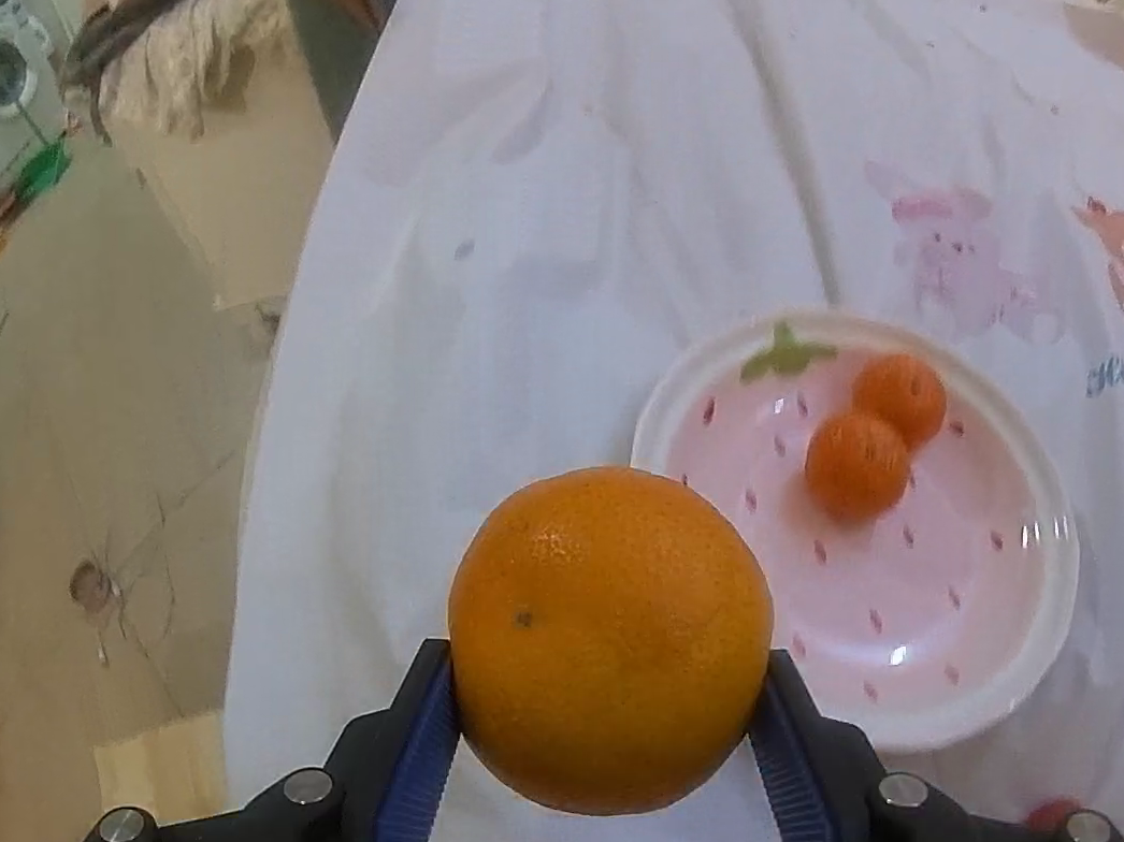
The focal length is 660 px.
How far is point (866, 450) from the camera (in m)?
0.243
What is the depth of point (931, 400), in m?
0.255
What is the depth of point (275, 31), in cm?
46.6
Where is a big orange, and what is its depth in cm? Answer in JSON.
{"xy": [608, 639], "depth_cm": 9.9}
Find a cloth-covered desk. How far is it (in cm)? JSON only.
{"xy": [600, 180], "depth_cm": 34.3}
